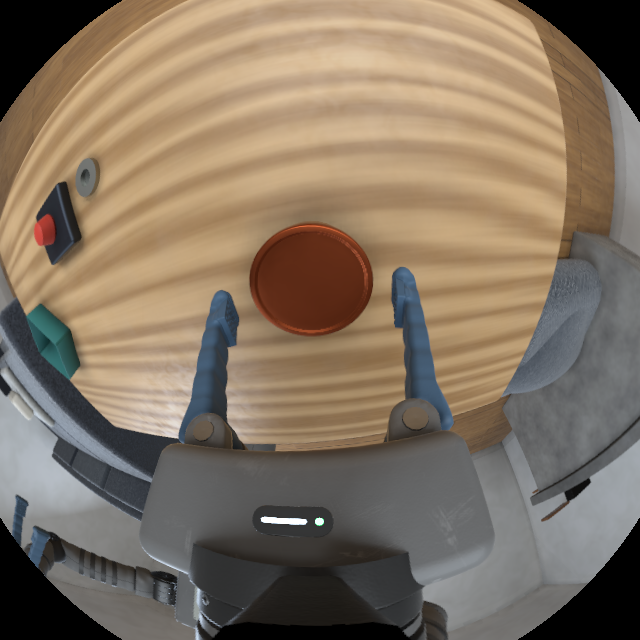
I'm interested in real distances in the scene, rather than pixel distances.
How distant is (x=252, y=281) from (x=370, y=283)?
0.098m

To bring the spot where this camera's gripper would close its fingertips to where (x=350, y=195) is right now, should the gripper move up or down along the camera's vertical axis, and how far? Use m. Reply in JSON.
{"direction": "up", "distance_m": 0.095}

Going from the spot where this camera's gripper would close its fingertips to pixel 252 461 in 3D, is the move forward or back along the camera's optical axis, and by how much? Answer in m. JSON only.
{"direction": "back", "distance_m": 0.124}

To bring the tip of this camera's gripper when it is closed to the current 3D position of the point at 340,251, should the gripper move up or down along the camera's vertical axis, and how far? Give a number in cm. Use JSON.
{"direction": "up", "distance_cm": 3.3}

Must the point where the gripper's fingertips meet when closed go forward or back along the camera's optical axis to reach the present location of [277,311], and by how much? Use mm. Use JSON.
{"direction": "forward", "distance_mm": 24}

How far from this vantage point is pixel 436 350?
30.2 cm

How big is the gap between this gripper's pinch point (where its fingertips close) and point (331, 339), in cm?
12.0

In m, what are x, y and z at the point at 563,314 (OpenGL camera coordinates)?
(1.227, 0.028, -0.664)

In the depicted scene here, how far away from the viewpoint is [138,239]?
7.73 inches

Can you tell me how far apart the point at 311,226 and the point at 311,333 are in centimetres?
9.9

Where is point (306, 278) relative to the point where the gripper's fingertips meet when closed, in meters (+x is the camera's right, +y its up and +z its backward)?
(-0.004, 0.014, -0.006)

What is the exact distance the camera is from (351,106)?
0.136m

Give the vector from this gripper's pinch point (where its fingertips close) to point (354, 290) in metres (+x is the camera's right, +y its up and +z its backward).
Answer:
(0.036, 0.005, -0.013)

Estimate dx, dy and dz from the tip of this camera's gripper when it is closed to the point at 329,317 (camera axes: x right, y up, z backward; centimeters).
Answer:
(1.5, -1.8, -2.9)

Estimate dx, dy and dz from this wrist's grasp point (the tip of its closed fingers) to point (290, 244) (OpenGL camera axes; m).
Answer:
(-0.016, 0.037, 0.010)

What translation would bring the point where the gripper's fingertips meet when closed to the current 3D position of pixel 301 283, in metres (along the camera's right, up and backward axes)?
(-0.009, 0.010, -0.009)

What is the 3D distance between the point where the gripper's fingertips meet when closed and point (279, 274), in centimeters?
3.1

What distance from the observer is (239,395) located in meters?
0.354

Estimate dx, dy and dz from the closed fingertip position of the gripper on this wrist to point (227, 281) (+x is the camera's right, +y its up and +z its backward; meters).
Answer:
(-0.096, 0.023, -0.060)

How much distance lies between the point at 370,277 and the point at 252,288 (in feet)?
0.323
